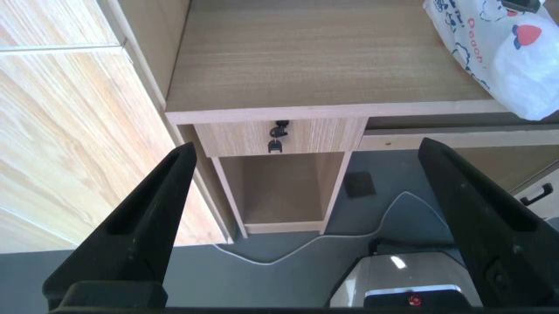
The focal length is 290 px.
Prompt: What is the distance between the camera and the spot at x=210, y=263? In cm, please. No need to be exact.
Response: 102 centimetres.

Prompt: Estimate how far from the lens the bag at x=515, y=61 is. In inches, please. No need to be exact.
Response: 15 inches.

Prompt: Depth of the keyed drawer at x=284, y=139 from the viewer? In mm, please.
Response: 525 millimetres.

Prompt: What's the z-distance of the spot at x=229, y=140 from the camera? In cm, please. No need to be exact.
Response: 52 centimetres.

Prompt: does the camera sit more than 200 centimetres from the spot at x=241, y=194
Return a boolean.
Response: False

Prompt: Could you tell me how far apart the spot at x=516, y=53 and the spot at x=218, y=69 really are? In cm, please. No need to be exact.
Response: 42 centimetres.

